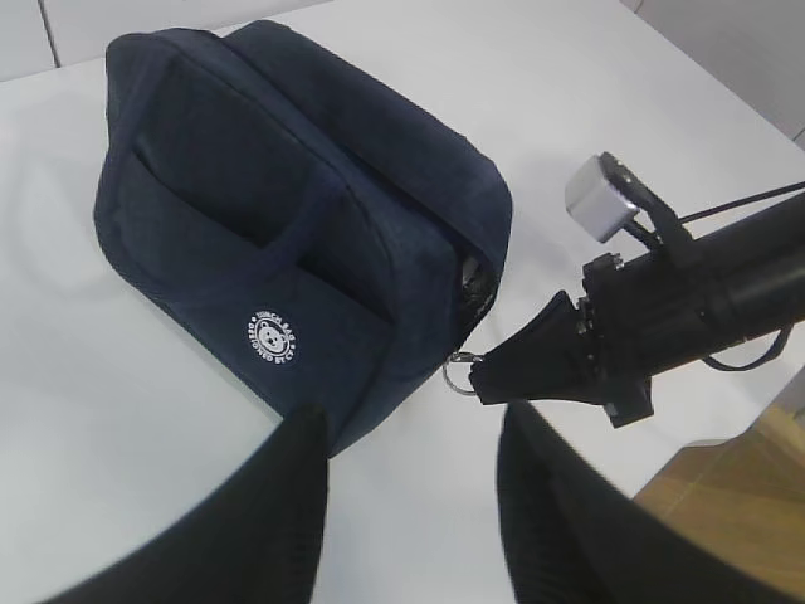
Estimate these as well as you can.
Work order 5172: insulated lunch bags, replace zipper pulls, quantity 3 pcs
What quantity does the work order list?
3 pcs
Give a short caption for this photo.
Robot gripper beside a fabric bag
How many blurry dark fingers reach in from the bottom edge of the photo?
Two
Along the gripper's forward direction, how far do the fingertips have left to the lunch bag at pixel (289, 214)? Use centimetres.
19.1 cm.
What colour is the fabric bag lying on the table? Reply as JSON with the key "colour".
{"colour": "navy blue"}
